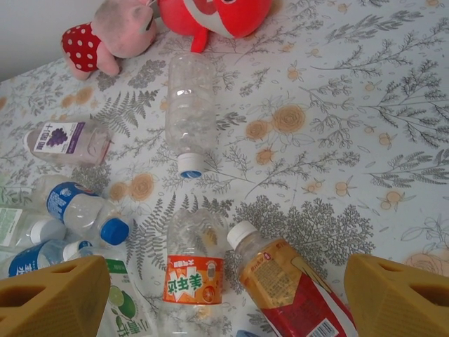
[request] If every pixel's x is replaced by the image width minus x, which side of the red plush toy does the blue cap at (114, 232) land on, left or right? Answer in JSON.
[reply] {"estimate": "right"}
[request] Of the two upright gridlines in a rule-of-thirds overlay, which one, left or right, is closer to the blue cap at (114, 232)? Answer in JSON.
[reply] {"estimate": "left"}
